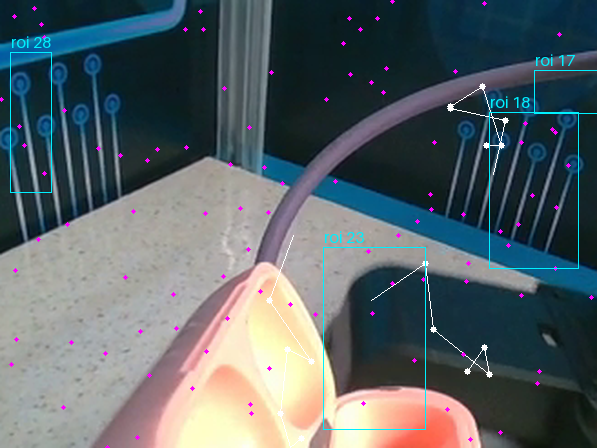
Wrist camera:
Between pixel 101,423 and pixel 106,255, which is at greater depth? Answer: Pixel 106,255 lies farther out.
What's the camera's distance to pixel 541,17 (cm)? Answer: About 62 cm from the camera.
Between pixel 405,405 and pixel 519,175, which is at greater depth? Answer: Pixel 519,175, it's more distant.
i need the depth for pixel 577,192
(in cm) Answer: That's 66 cm.
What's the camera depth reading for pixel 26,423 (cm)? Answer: It's 44 cm away.
